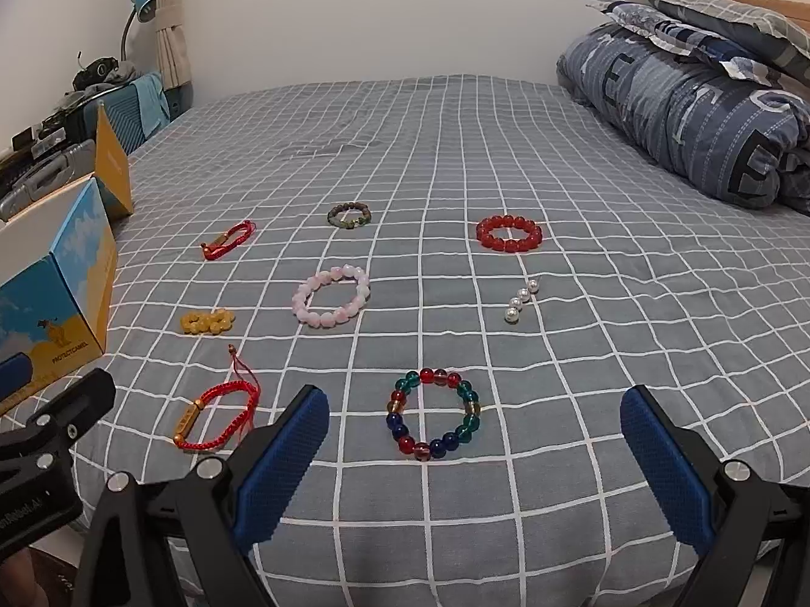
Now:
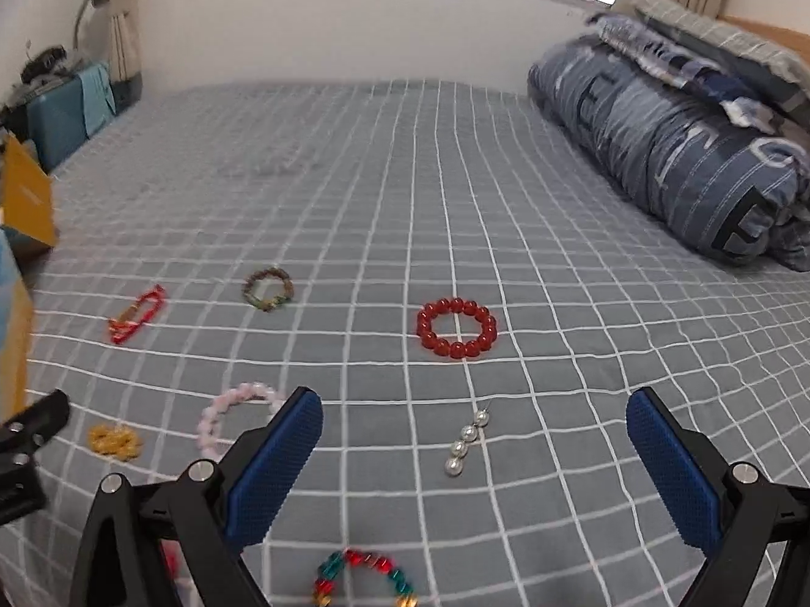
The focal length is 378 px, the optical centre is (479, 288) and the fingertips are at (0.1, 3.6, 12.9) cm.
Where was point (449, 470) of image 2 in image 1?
[508, 318]
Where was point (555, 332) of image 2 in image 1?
[591, 238]
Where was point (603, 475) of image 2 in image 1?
[637, 328]
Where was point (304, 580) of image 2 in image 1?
[381, 399]
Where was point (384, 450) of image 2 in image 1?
[453, 307]
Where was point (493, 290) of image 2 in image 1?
[537, 213]
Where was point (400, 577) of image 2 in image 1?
[467, 388]
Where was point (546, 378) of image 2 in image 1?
[585, 266]
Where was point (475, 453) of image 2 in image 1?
[529, 310]
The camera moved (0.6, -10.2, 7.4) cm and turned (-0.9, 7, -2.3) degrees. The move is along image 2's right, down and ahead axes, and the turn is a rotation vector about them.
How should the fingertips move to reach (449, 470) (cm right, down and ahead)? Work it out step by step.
Match in image 1: (508, 318)
Lens distortion: too large to triangulate
Estimated depth ≈ 23.0 cm
Right of the camera ≈ -2.0 cm
Down from the camera ≈ 12.1 cm
From the fingertips = (right, down, depth) - fingertips = (-2.0, 12.1, 23.0) - (0.1, 3.6, 12.9) = (-2.1, 8.5, 10.1) cm
Would closing now pinch that exact spot? no
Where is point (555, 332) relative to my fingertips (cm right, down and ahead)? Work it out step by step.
Match in image 1: (591, 238)
Lens distortion: small
Without the rotation = (591, 238) rotated by (0.9, -7, 2.3) degrees = (544, 237)
Parallax in y = 237 - 332 = -95 px
Pixels from centre = 237 - 288 = -51 px
Depth = (focal length × move down - pixels from centre × move ahead) / parallax = (378 × (-10.2) - (-51) × 7.4) / (-95) = (-3855.6 - (-377.4)) / (-95) = -3478.2 / (-95) = 36.6 cm
Right of the camera ≈ 7.6 cm
Down from the camera ≈ 4.3 cm
From the fingertips = (right, down, depth) - fingertips = (7.6, 4.3, 36.6) - (0.1, 3.6, 12.9) = (7.5, 0.7, 23.7) cm
Would closing now pinch that exact spot? no
